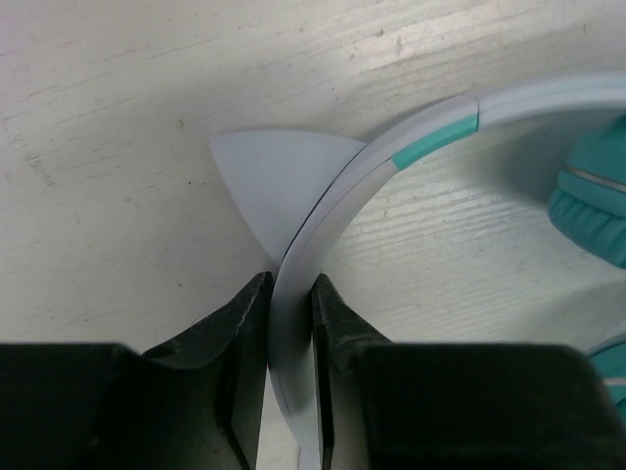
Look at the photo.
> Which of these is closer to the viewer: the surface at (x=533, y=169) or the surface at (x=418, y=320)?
the surface at (x=533, y=169)
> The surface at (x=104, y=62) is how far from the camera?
12.4 cm
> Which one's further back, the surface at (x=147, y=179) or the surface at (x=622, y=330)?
the surface at (x=622, y=330)
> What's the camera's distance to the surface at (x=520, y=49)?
12.3 cm
